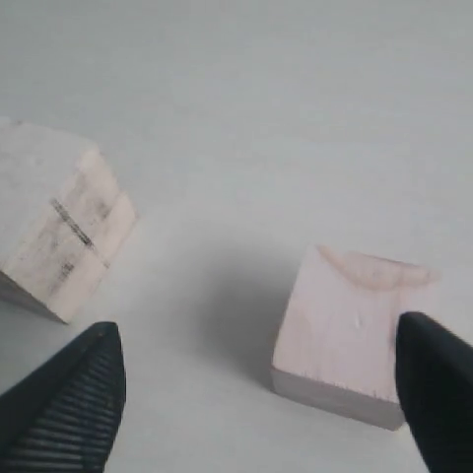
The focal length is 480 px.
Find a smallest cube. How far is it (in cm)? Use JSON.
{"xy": [334, 354], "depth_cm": 19.9}
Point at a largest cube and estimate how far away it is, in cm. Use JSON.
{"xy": [36, 217], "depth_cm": 23.3}
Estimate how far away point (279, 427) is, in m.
0.245
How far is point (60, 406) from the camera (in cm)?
8.6
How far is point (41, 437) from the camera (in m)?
0.078
